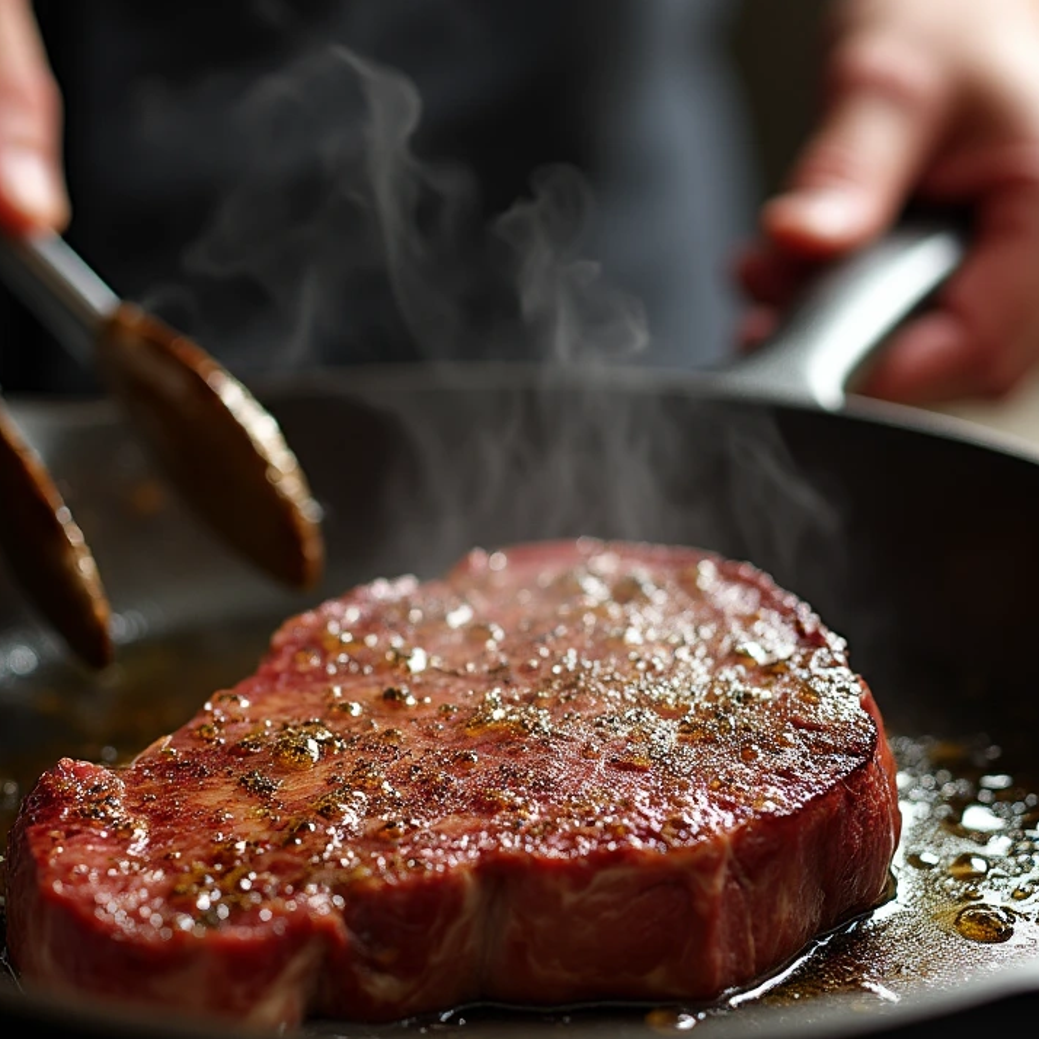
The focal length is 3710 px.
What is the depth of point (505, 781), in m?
0.749
